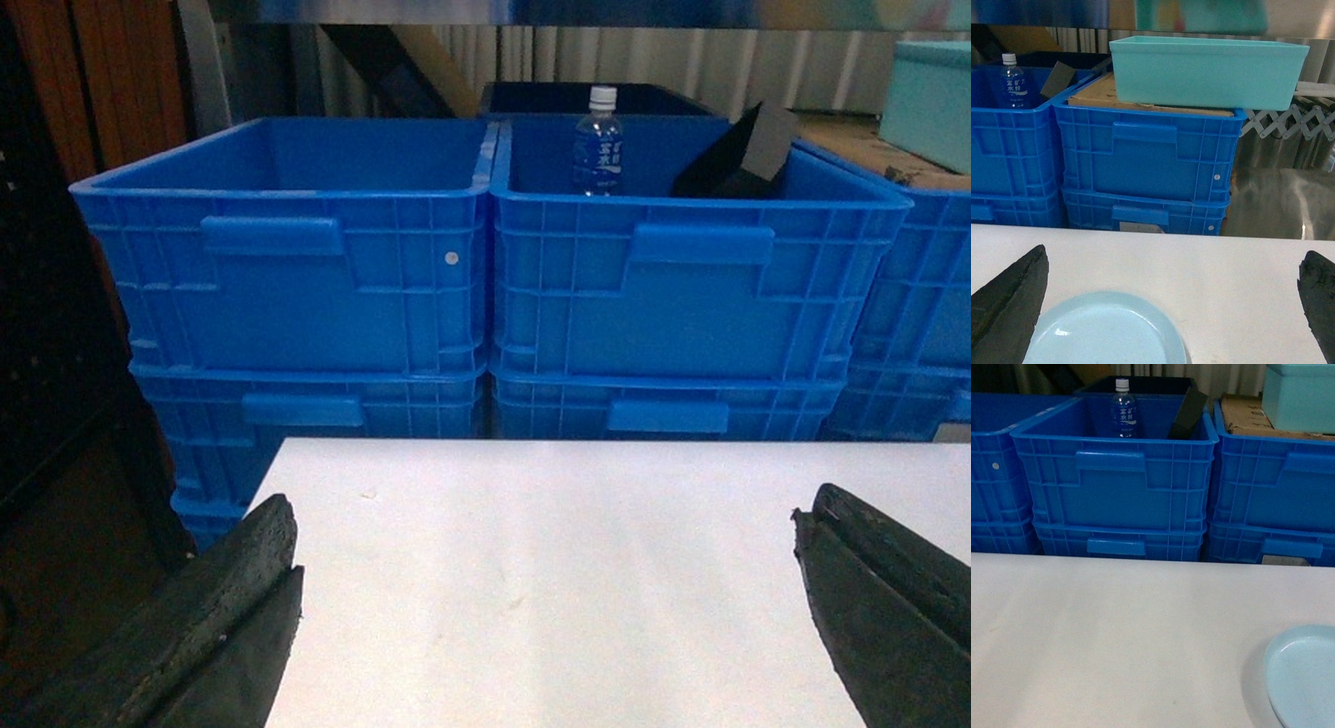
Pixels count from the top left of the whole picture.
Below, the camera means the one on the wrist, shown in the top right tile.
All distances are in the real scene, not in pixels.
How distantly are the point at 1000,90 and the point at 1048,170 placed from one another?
0.461 meters

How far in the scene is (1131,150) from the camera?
0.518 metres

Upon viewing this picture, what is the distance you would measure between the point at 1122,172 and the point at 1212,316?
0.900 feet

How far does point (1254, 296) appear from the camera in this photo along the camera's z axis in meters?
0.433

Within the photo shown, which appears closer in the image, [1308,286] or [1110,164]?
[1308,286]

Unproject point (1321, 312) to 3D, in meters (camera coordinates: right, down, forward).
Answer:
(0.049, 0.038, 0.089)

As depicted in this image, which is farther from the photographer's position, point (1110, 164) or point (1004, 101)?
point (1004, 101)

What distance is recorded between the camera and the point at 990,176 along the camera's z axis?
0.511m

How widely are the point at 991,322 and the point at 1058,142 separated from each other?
1.676ft

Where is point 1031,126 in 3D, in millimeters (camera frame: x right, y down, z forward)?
(-190, -86, 471)

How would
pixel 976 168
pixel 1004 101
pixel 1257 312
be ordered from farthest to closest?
1. pixel 1004 101
2. pixel 976 168
3. pixel 1257 312

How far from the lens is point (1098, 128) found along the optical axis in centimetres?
50.4

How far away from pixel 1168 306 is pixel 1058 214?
29.1 centimetres

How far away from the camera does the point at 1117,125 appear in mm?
487

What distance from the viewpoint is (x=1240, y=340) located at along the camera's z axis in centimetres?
36.6

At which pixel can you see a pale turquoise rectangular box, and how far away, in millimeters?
(1206, 72), 510 millimeters

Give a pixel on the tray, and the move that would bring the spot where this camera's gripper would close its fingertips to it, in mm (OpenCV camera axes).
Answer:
(1105, 330), offset (-64, 154, 260)

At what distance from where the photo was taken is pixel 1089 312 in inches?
15.08

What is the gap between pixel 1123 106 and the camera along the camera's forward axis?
0.520 metres
